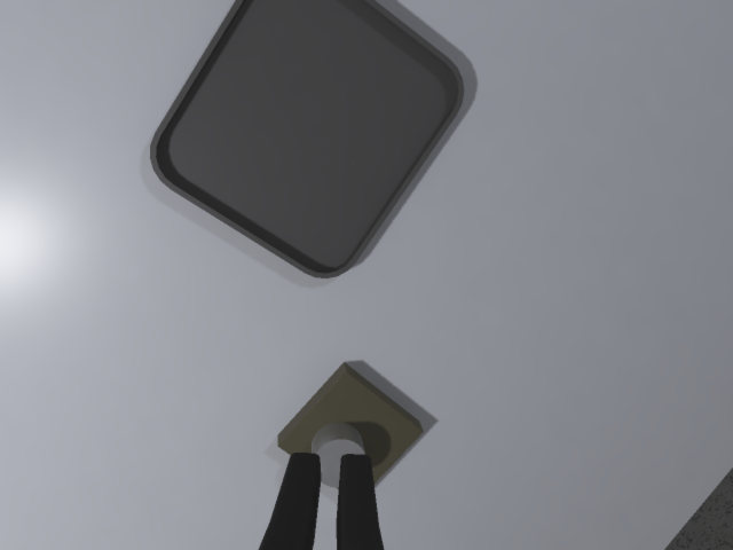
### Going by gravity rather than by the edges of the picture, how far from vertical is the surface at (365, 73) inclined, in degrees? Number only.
90

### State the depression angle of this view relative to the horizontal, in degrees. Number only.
74

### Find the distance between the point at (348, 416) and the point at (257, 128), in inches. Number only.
7.1

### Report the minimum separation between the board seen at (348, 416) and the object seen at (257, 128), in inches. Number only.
2.3

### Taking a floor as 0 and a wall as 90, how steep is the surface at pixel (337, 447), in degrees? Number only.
0

